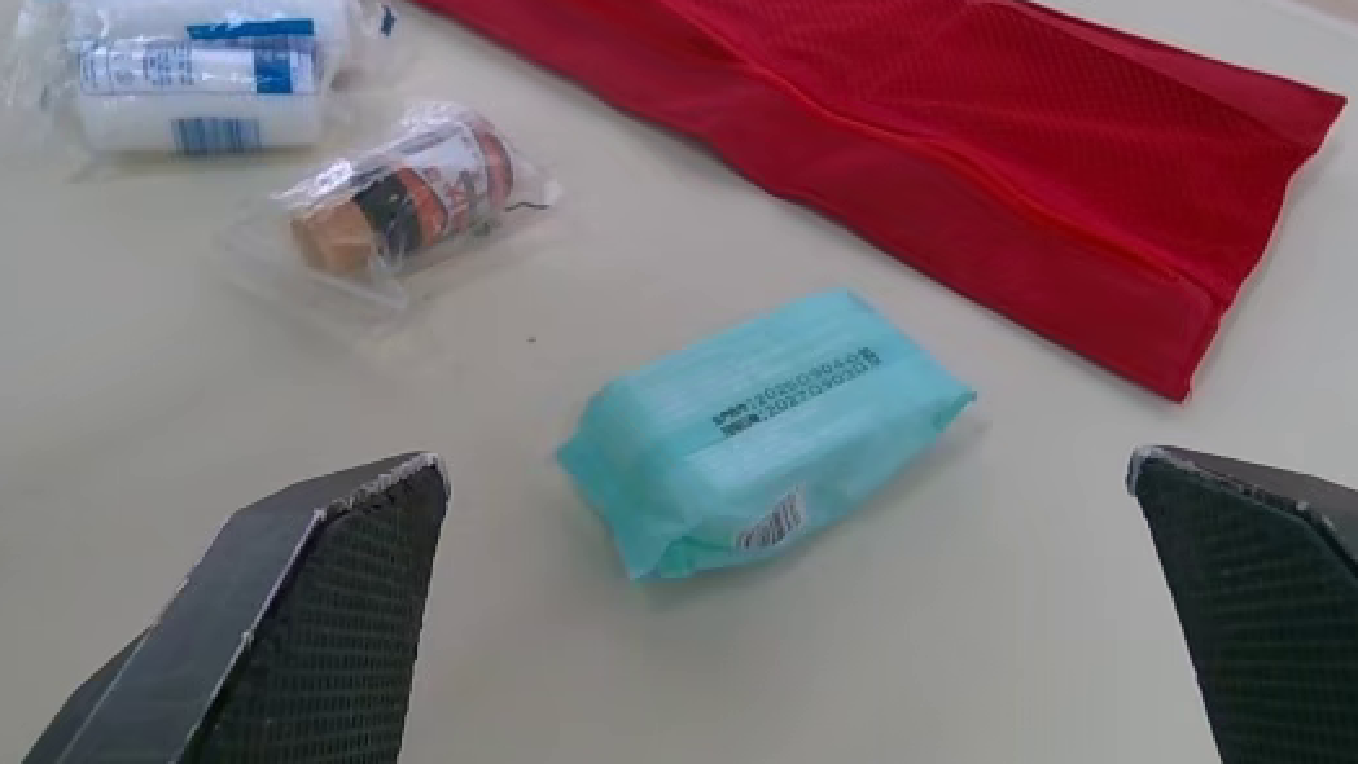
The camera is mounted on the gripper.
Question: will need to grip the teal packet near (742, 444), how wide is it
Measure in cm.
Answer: 5.0

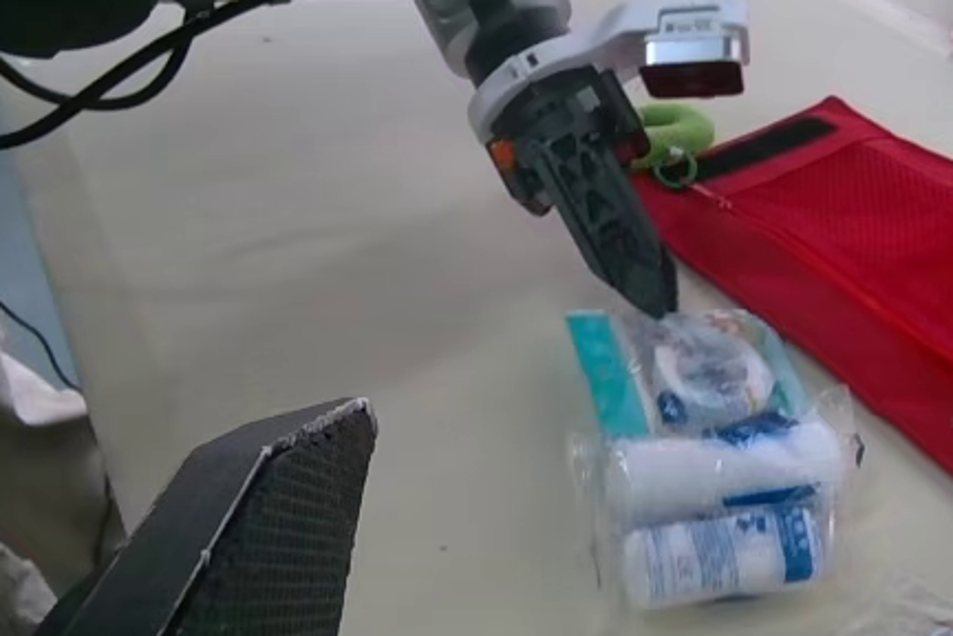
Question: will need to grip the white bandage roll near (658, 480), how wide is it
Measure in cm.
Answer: 2.6

